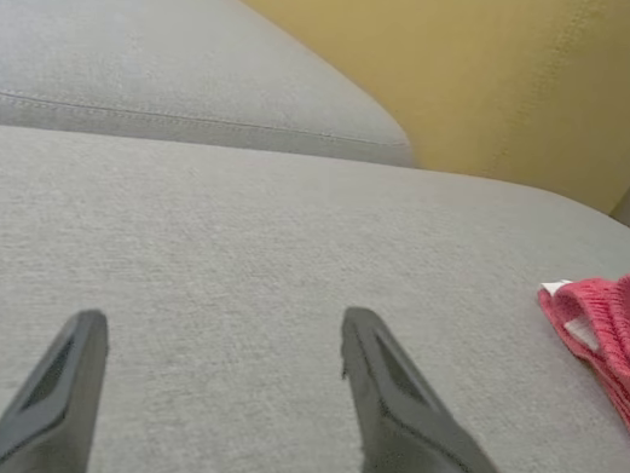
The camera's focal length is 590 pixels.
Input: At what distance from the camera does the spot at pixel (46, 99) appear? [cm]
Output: Roughly 47.1 cm.
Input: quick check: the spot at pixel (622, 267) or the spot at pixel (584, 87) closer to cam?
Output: The spot at pixel (622, 267).
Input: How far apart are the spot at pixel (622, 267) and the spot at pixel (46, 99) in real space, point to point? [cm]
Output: Roughly 46.0 cm.
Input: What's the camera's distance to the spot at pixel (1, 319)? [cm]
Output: Roughly 17.3 cm.
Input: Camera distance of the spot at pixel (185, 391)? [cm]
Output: Roughly 17.8 cm.
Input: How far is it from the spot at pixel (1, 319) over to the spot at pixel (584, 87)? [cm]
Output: Roughly 69.5 cm.
